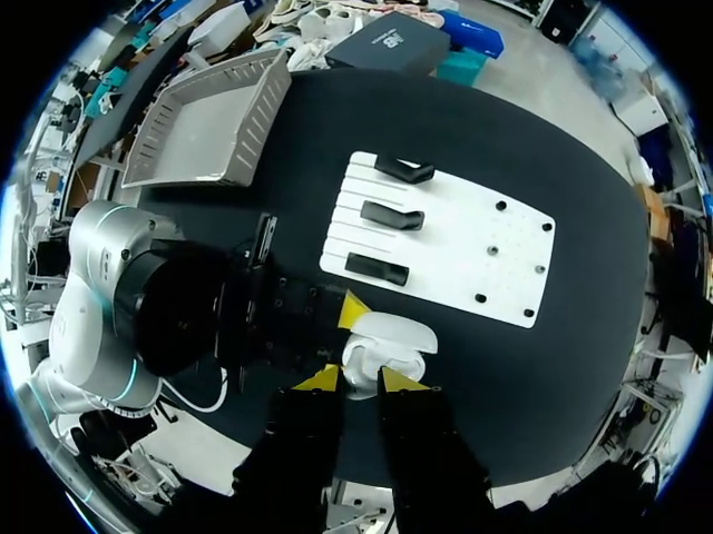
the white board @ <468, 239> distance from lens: 26.2 centimetres
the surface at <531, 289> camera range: 25.5 centimetres
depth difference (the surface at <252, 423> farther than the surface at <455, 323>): 4.6 centimetres
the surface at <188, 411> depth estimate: 34.6 centimetres
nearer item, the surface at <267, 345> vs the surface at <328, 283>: The surface at <267, 345>
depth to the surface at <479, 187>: 25.6 centimetres
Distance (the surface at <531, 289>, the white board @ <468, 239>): 11.7 centimetres
